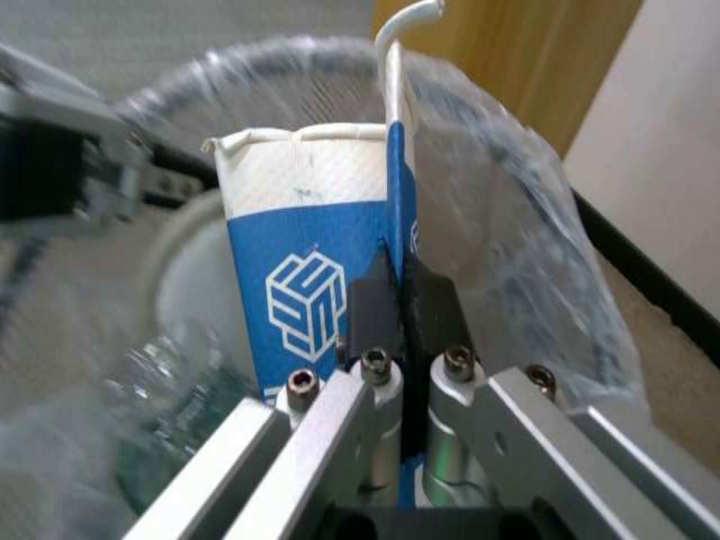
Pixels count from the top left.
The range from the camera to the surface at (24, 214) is 11 centimeters.
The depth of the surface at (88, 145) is 12 centimeters.
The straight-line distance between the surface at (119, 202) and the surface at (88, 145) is 2 centimeters.
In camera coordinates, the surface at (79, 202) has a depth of 12 centimeters.
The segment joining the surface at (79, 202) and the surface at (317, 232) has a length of 8 centimeters.
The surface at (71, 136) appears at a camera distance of 12 centimeters.
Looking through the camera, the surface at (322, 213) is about 13 centimeters away.
